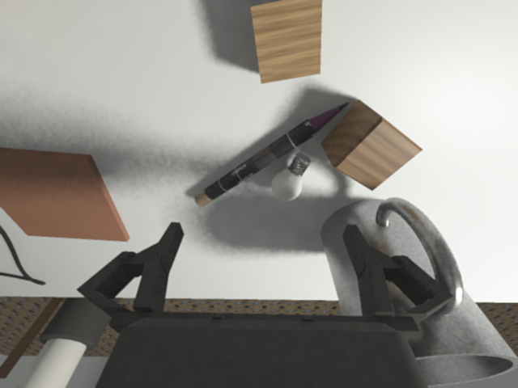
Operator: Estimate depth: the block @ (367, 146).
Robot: around 0.112 meters
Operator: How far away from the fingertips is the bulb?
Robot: around 0.041 meters
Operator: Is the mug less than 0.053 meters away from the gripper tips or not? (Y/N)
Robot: N
